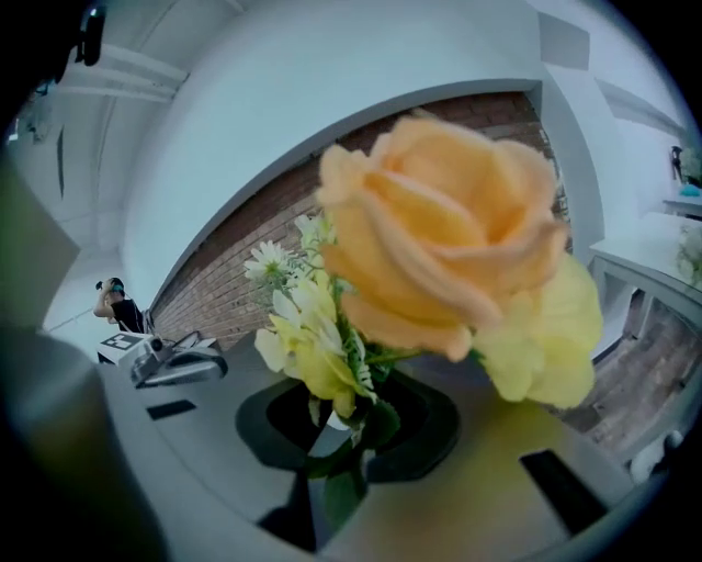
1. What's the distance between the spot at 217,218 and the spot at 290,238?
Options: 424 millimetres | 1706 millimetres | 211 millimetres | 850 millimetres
424 millimetres
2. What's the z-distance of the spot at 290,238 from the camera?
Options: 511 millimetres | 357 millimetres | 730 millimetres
730 millimetres
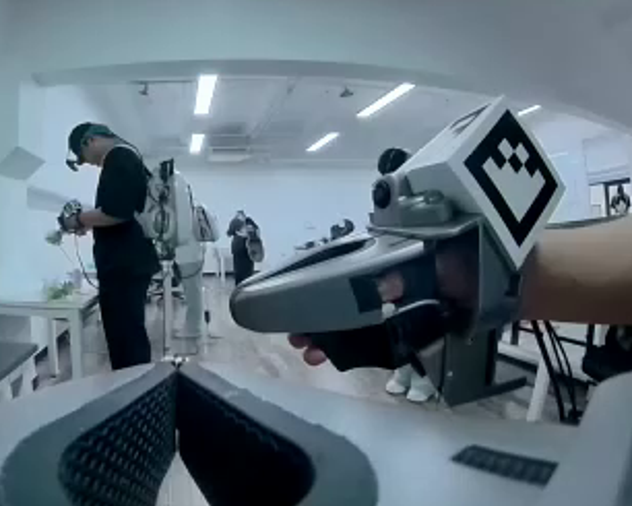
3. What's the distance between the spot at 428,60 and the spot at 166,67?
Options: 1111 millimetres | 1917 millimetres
1917 millimetres
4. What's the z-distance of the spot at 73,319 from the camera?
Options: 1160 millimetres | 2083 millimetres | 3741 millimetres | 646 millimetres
1160 millimetres
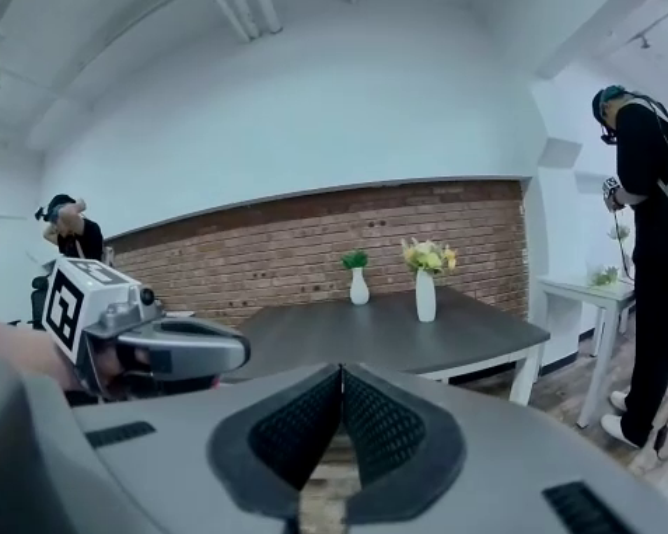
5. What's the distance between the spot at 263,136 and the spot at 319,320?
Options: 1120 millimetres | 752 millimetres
1120 millimetres
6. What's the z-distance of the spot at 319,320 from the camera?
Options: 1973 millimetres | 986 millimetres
986 millimetres
